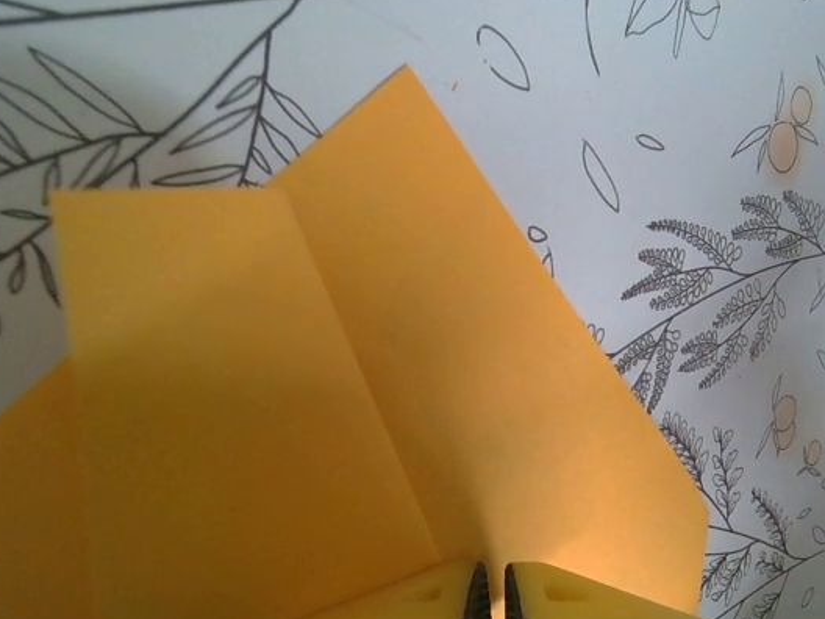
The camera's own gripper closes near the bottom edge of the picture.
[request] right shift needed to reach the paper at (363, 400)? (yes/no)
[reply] No
